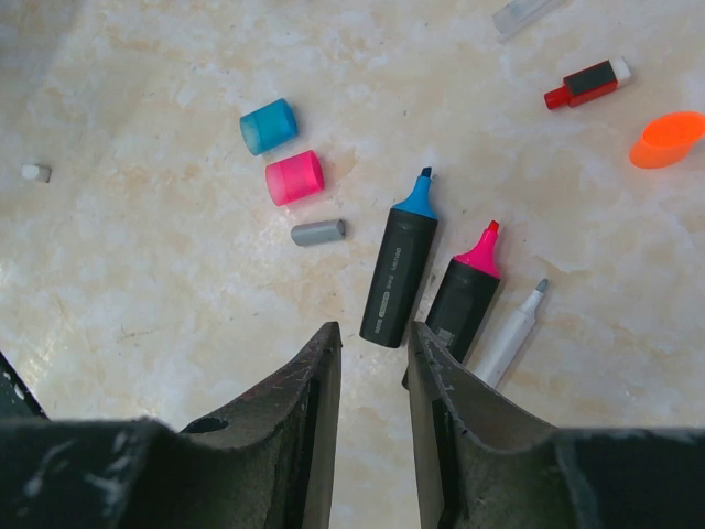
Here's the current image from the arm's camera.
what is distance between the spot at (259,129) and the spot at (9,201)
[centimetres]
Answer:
24.2 centimetres
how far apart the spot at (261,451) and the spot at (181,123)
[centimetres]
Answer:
33.0 centimetres
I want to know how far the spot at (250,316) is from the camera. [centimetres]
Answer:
30.4 centimetres
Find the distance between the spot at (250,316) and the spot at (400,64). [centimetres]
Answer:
17.8 centimetres
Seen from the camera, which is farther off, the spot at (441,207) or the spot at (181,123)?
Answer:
The spot at (181,123)
